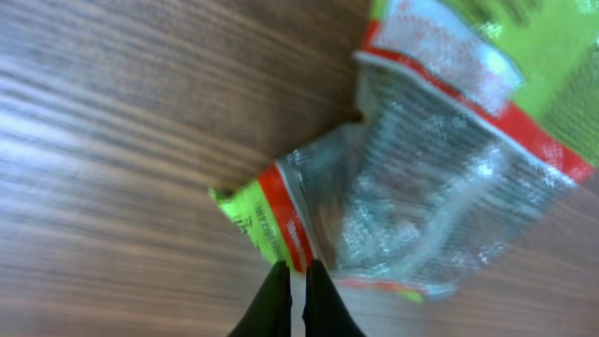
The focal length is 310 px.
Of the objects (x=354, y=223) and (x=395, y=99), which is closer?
(x=395, y=99)

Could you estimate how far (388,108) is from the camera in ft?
0.29

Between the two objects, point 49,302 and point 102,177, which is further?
point 49,302

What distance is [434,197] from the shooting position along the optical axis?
108 mm

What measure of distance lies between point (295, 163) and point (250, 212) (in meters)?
0.02

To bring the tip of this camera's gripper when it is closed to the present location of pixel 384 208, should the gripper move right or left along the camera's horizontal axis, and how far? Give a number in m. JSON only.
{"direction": "right", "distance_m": 0.032}

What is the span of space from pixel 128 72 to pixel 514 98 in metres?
0.11

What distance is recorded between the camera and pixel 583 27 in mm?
80

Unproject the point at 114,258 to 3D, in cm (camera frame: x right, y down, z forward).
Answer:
(-7.3, 3.5, 11.9)

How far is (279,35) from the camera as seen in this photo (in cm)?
9.2

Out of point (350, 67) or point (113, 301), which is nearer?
point (350, 67)

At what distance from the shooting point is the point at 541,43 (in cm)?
7.7

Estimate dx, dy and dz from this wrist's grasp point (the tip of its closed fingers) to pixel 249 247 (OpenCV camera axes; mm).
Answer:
(-21, 0, 37)

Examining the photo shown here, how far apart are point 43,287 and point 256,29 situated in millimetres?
127

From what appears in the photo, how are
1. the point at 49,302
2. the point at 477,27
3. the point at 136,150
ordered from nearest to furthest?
the point at 477,27
the point at 136,150
the point at 49,302

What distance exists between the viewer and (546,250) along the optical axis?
0.20 metres

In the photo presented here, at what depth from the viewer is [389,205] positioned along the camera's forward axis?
112 mm

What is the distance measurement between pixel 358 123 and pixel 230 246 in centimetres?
7.4

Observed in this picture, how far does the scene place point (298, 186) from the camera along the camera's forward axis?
10.8 cm

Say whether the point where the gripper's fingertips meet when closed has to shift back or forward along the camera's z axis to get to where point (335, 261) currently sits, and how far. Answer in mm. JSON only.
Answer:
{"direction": "forward", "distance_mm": 24}

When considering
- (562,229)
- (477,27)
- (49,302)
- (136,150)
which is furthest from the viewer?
(562,229)

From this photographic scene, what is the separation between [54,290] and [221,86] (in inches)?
4.20

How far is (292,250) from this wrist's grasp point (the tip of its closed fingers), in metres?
0.01

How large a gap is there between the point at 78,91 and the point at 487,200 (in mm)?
136

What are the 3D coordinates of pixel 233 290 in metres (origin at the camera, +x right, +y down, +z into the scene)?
(-0.032, 0.057, 0.144)

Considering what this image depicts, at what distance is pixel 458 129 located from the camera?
3.43 inches

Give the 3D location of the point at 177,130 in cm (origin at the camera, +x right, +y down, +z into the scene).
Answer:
(-4.0, -1.3, 9.9)
